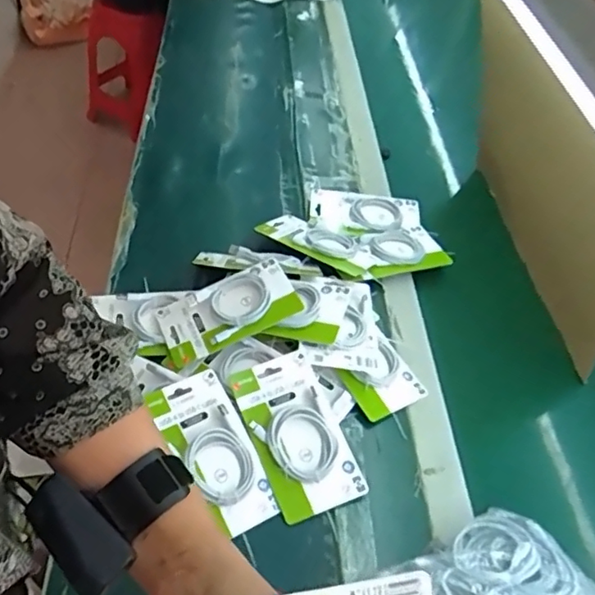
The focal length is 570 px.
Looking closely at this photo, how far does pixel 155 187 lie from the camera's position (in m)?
1.05

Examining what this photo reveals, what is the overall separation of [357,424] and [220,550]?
15.61 inches

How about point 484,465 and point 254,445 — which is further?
point 484,465

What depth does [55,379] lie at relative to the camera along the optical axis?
33.4 cm

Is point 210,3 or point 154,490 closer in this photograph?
point 154,490

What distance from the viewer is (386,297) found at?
34.43 inches

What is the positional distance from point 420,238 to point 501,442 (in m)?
0.45

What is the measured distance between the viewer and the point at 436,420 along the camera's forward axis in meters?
0.74

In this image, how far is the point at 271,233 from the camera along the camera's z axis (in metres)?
0.89

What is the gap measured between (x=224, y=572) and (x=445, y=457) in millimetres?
436

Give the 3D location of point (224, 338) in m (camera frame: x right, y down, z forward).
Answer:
(-0.093, 0.052, 0.720)

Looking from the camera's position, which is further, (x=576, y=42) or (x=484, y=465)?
(x=484, y=465)

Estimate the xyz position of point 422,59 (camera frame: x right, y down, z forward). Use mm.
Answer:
(441, -859, 2178)

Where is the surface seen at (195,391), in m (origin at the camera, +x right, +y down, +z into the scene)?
(-0.121, 0.111, 0.663)

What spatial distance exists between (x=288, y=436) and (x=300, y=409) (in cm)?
3.4

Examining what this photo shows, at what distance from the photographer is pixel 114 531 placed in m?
0.32

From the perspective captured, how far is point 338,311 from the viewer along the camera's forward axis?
76.9cm

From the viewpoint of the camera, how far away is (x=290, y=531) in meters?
0.61

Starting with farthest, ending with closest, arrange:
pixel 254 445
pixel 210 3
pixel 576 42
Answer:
pixel 210 3 > pixel 254 445 > pixel 576 42

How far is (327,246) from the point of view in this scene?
88.7cm

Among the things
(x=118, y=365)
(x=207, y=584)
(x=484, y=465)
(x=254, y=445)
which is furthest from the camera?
(x=484, y=465)

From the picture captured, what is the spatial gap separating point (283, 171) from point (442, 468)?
604 mm

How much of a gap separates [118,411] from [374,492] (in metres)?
0.41
